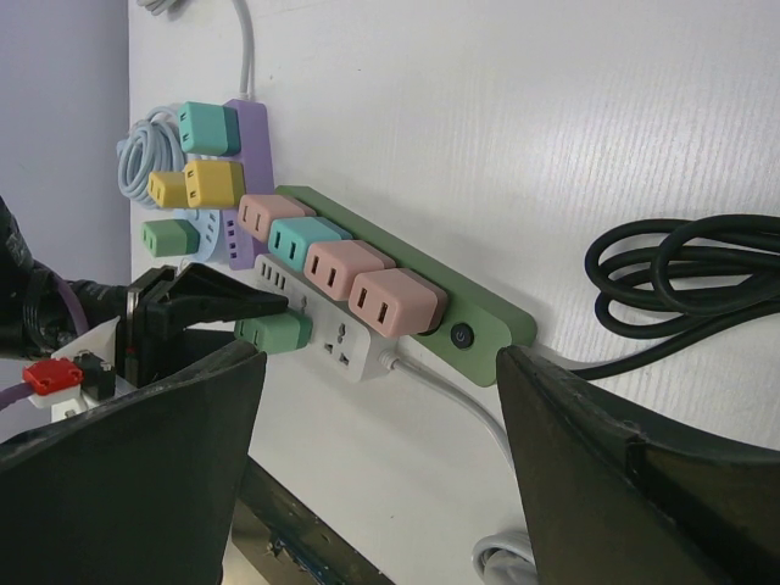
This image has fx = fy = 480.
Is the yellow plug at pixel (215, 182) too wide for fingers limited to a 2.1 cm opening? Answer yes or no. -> Yes.
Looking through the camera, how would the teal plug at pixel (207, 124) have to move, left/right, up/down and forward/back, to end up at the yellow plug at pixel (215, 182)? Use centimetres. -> Right by 0.7 cm, down by 5.0 cm and back by 0.1 cm.
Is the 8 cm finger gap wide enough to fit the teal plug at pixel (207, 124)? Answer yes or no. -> Yes.
